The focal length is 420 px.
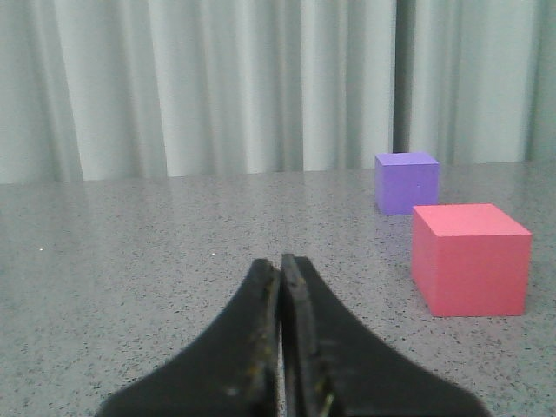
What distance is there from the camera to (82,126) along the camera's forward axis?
0.696 meters

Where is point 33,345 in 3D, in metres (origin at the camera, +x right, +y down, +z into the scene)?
(-0.165, 0.105, 0.289)

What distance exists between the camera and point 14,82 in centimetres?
69.6

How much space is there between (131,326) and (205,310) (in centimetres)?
5.2

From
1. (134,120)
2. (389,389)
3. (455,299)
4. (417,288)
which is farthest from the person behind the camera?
(134,120)

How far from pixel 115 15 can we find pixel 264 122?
0.288m

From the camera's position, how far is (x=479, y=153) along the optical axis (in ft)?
2.366

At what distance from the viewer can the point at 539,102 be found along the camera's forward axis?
2.345 ft

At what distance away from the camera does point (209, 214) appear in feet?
1.727

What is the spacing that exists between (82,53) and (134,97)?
0.099m

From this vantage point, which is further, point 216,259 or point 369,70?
point 369,70

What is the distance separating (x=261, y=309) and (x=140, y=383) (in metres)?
0.032

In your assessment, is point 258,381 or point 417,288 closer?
point 258,381

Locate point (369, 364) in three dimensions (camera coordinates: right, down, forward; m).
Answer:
(0.014, 0.027, 0.067)

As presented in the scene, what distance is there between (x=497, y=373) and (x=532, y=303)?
8.9 centimetres

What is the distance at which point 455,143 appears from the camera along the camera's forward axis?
2.406 ft

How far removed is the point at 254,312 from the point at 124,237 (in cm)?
41.6

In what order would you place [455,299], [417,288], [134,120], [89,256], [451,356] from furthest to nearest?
[134,120]
[89,256]
[417,288]
[455,299]
[451,356]

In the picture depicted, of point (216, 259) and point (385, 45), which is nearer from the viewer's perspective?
point (216, 259)

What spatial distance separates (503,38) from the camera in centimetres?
65.8

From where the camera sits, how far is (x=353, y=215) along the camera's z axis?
0.497 metres

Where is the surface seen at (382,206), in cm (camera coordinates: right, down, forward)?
(11.9, 2.0, 49.0)

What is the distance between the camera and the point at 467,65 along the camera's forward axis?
0.690m
